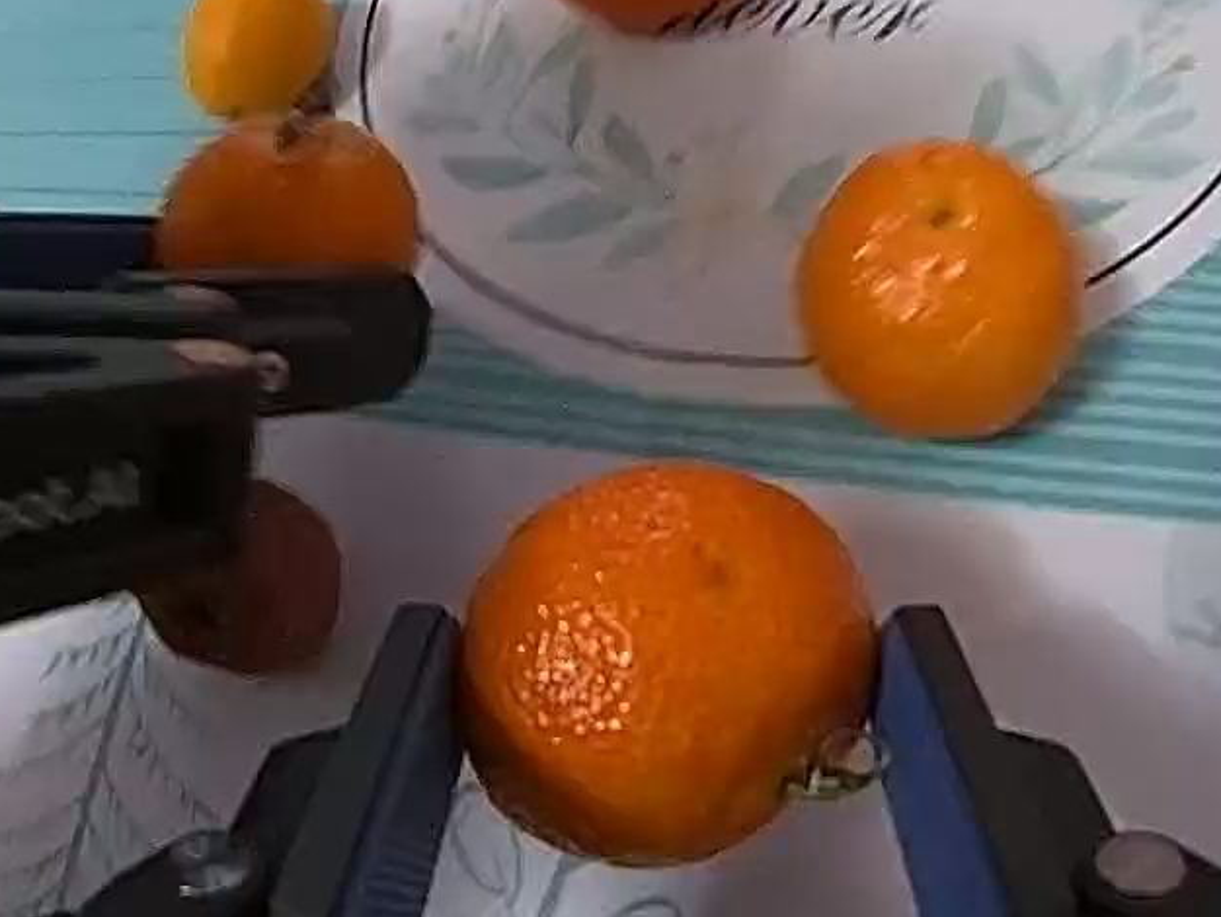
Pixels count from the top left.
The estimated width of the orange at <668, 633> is 4.2 cm.
